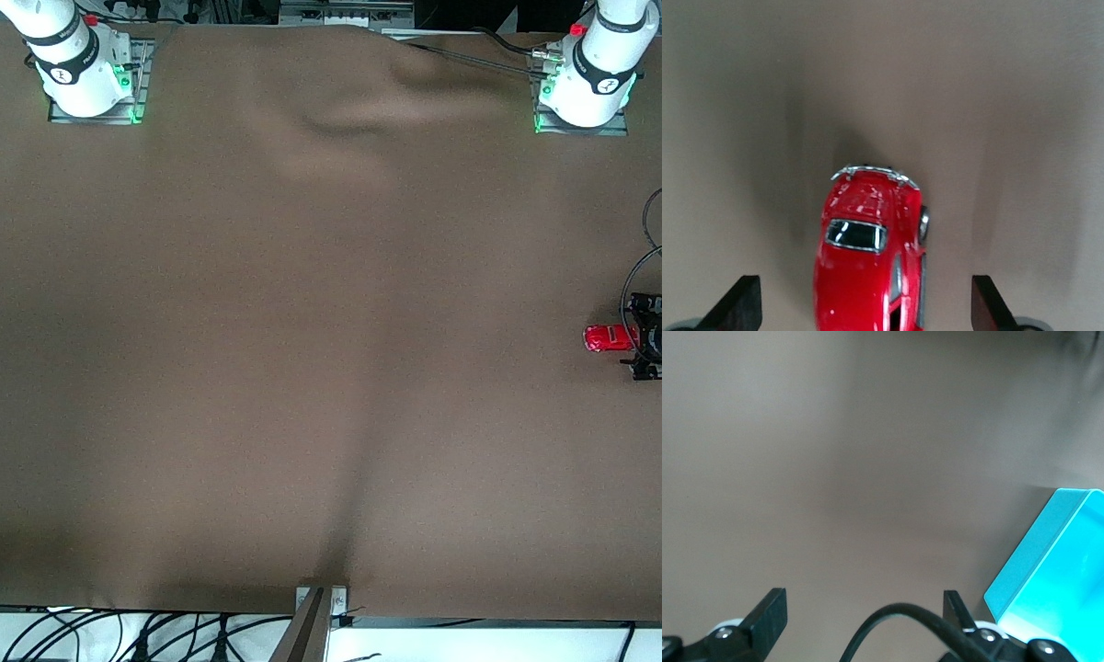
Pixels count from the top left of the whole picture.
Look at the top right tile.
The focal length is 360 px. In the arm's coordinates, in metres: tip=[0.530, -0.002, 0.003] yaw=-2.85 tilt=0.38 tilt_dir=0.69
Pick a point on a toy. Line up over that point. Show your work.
Toy: pixel (868, 277)
Spot straight below the gripper: (867, 282)
Gap right in the picture ≈ 0.013 m
Gap up in the picture ≈ 0.021 m
Picture right, in the arm's axes = (cos(yaw), sin(yaw)) = (cos(-2.85), sin(-2.85)) = (-0.958, -0.287)
Picture up, in the arm's axes = (-sin(yaw), cos(yaw)) = (0.287, -0.958)
Move = gap right × picture right + gap up × picture up = 0.013 × (-0.958, -0.287) + 0.021 × (0.287, -0.958) = (-0.006, -0.024) m
New position = tip + move = (0.530, -0.002) + (-0.006, -0.024) = (0.524, -0.026) m
Distance to move = √((-0.006)² + (-0.024)²) = 0.025 m
Lined up already (within 0.02 m)? 0.025 ≥ 0.02, so no
